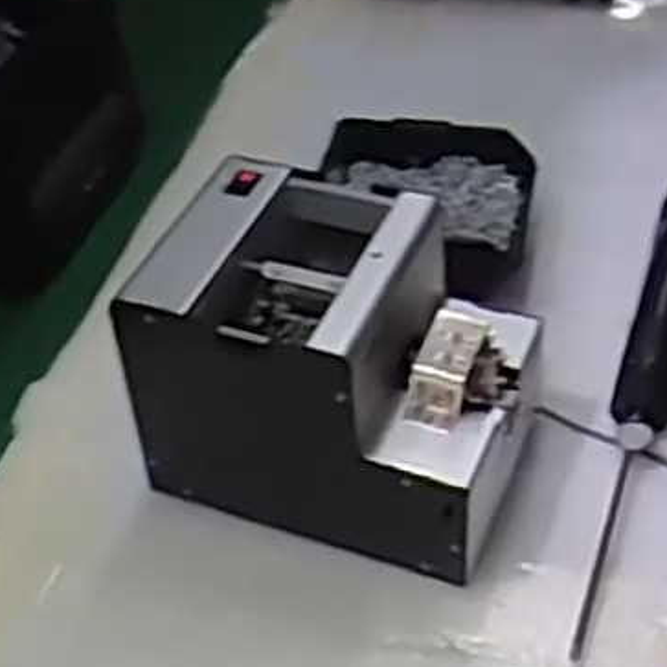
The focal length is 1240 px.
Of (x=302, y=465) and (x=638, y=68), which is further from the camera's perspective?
(x=638, y=68)

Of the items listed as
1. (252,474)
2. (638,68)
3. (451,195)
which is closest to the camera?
(252,474)

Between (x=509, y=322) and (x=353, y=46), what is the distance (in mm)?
437

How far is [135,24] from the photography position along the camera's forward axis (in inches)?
45.54

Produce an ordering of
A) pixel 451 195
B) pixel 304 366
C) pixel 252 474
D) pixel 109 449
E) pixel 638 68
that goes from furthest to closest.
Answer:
pixel 638 68, pixel 451 195, pixel 109 449, pixel 252 474, pixel 304 366

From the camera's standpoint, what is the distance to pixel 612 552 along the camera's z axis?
2.024ft

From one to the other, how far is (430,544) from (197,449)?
124 mm

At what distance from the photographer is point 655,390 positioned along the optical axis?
668mm

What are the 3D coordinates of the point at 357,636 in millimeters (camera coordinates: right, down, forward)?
(11, 147, 604)

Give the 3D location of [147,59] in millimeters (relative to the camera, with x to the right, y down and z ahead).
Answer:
(-180, -265, 1192)

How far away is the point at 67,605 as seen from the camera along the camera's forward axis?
621mm

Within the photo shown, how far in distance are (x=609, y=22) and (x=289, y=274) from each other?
19.96 inches

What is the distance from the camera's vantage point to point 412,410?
0.603 m

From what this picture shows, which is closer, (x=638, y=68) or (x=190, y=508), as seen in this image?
(x=190, y=508)

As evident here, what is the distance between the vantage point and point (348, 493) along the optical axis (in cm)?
60.0

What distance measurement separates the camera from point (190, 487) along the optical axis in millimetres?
655

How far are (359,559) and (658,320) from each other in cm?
21.7

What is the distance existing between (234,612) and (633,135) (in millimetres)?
578

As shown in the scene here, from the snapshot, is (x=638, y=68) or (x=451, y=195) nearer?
(x=451, y=195)

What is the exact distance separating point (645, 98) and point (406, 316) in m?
0.461

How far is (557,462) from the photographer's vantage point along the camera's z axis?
2.236ft

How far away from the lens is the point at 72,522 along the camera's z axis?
0.659 meters

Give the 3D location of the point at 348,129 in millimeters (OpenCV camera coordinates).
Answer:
(10, -132, 803)
